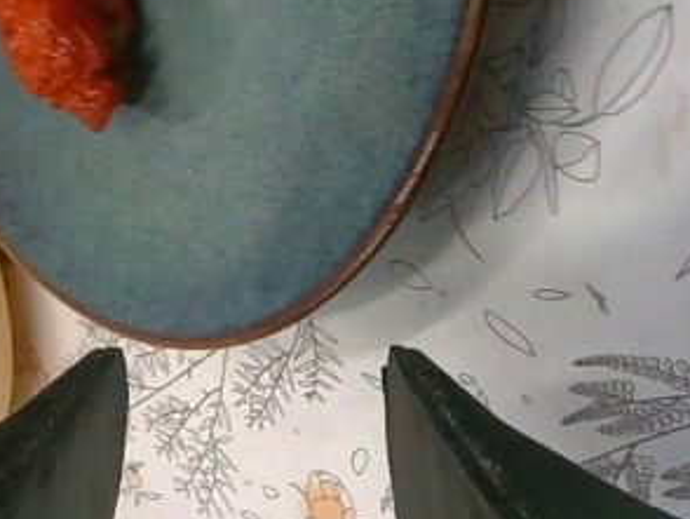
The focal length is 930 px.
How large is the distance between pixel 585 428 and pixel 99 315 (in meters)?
0.119

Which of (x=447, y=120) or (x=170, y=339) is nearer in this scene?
(x=447, y=120)

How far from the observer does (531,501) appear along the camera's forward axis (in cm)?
8.7

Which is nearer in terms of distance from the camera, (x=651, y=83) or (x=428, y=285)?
(x=651, y=83)

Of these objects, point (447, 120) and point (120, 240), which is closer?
point (447, 120)

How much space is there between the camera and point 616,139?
159mm

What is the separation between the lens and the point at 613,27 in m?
0.153

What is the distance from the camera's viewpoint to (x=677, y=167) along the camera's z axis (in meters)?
0.154

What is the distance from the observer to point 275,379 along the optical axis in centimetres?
23.7

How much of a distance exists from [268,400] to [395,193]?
0.103 metres

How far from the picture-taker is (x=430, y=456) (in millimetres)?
110

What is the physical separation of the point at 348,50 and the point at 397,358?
61 millimetres

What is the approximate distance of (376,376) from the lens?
213mm

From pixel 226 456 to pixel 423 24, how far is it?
155 millimetres

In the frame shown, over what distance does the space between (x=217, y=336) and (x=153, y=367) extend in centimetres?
8.0

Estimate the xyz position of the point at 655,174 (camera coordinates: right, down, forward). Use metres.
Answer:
(0.051, -0.014, 0.157)

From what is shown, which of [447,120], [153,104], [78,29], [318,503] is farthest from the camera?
[318,503]

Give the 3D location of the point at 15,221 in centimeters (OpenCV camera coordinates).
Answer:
(-9.2, -1.0, 24.9)

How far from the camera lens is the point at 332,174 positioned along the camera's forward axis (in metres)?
0.174

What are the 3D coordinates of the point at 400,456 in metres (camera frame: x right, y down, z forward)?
(0.008, 0.028, 0.135)

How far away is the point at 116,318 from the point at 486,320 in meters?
0.093

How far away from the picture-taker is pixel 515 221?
177 millimetres

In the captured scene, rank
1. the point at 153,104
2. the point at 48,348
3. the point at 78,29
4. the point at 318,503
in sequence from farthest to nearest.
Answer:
the point at 48,348 → the point at 318,503 → the point at 153,104 → the point at 78,29
